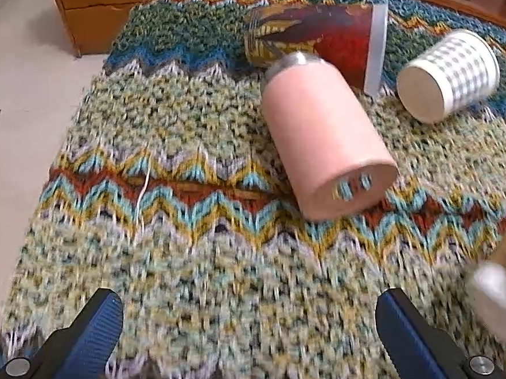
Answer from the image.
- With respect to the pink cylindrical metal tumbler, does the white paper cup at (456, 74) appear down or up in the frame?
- up
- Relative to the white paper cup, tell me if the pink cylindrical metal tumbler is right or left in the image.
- left
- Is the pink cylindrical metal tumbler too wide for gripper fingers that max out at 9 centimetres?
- no
